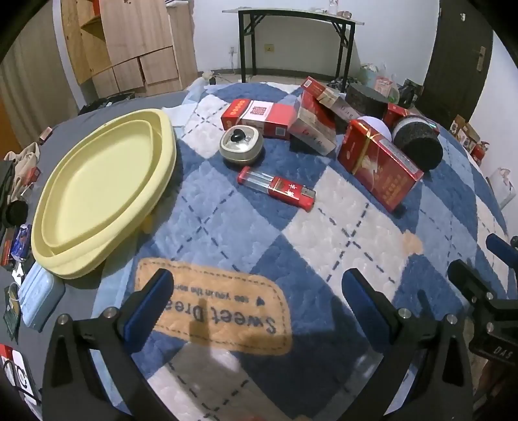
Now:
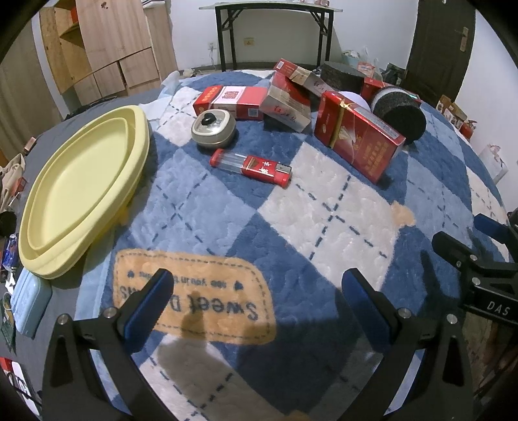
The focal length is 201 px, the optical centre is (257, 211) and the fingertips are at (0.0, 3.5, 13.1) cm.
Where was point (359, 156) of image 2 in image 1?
[378, 185]
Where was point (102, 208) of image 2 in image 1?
[128, 216]
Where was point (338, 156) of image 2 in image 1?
[358, 182]
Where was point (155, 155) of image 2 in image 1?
[180, 164]
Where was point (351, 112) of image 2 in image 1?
[376, 144]
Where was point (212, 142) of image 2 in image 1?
[240, 159]
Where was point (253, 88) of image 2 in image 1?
[281, 106]
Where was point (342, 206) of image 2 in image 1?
[359, 233]
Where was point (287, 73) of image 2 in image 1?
[314, 93]
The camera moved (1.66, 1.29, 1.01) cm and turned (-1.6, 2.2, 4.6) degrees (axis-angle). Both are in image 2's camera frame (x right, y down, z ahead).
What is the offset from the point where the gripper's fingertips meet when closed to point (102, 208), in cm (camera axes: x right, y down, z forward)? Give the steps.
Match in image 1: (128, 216)
Lens distortion: too large to triangulate
Estimated depth ~ 14.1 cm
Right of the camera ~ -14.1 cm
Down from the camera ~ -0.3 cm
From the fingertips = (right, down, depth) - fingertips = (-14.1, -0.3, 14.1) - (0.0, 3.5, 13.1) = (-14.1, -3.8, 1.0) cm
Would closing now pinch that exact spot? no
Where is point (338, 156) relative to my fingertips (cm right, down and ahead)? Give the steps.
Match in image 1: (358, 182)
Lens distortion: too large to triangulate
Estimated depth ~ 20.0 cm
Right of the camera ~ 8.7 cm
Down from the camera ~ -6.0 cm
From the fingertips = (right, down, depth) - fingertips = (8.7, -6.0, 20.0) - (0.0, 3.5, 13.1) = (8.7, -9.5, 6.9) cm
Would closing now pinch that exact spot? no
